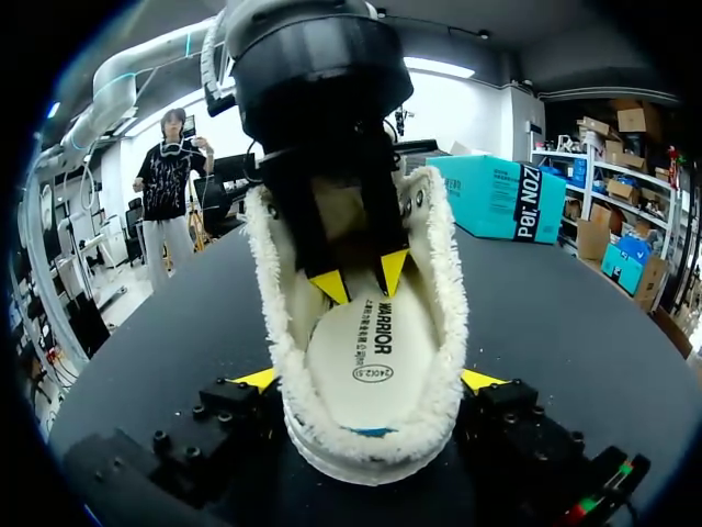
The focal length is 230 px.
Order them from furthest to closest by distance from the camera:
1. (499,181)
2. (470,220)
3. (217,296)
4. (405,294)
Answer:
(470,220) > (499,181) > (217,296) > (405,294)

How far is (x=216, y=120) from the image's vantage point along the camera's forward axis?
2095mm

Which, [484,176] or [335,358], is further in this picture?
[484,176]

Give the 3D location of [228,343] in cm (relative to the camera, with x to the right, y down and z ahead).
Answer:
(-9.8, 4.4, 13.9)

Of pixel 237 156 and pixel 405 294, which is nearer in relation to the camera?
pixel 405 294

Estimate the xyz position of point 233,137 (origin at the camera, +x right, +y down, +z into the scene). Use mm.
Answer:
(-1784, -1910, 2267)

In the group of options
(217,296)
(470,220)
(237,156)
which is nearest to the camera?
(217,296)

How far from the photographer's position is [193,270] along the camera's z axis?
0.248 metres

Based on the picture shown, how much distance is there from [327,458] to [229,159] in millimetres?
3035

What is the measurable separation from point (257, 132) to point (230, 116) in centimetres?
344.9

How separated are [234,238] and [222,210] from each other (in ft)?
6.624

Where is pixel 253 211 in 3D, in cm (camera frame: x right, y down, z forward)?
(-6.1, -3.7, 11.0)

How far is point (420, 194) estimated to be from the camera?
12.7cm

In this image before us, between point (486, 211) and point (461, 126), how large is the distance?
10.308 ft

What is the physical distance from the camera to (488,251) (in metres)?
0.310

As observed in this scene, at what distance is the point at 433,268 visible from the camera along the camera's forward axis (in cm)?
10.0

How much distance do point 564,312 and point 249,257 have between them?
15.05 inches

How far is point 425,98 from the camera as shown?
7.668 feet

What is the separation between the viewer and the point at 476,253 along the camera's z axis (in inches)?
11.91

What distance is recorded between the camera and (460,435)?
77mm

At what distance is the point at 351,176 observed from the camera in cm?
13.1

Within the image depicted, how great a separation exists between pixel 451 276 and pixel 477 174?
34.0cm
